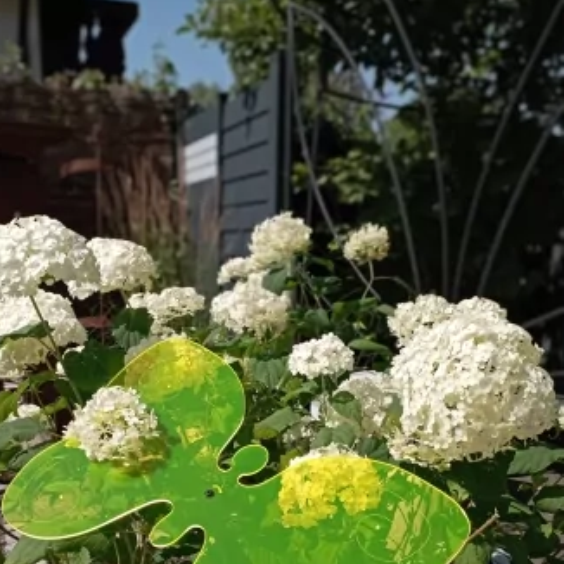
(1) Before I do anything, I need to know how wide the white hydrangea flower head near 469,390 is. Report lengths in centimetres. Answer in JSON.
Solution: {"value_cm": 14.4}
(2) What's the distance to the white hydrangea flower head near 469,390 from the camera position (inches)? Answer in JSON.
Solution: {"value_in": 51.0}
